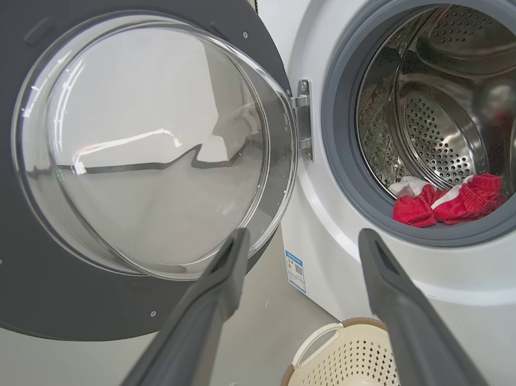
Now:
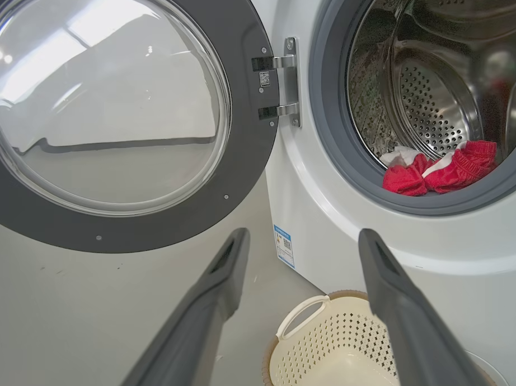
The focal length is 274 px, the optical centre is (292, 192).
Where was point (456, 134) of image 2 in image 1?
[462, 161]
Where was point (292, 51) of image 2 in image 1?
[305, 92]
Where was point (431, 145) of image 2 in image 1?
[437, 172]
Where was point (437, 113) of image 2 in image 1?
[442, 141]
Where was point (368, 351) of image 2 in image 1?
[382, 378]
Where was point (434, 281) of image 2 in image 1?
[447, 310]
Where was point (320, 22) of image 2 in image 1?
[332, 65]
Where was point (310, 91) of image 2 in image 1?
[322, 126]
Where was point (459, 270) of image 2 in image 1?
[471, 300]
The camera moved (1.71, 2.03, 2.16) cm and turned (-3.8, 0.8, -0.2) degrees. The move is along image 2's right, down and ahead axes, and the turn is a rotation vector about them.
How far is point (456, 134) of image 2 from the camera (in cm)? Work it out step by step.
In image 1: (462, 161)
Lens distortion: small
With the camera's turn undone = (462, 161) rotated by (3.8, -0.8, 0.2) degrees = (458, 143)
Shift in y = 143 - 134 = 9 px, too small to triangulate
Depth ≈ 61.0 cm
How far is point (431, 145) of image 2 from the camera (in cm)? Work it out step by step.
In image 1: (437, 172)
Lens distortion: small
With the camera's turn undone = (437, 172) rotated by (3.8, -0.8, 0.2) degrees = (433, 154)
Shift in y = 154 - 145 = 9 px, too small to triangulate
Depth ≈ 65.2 cm
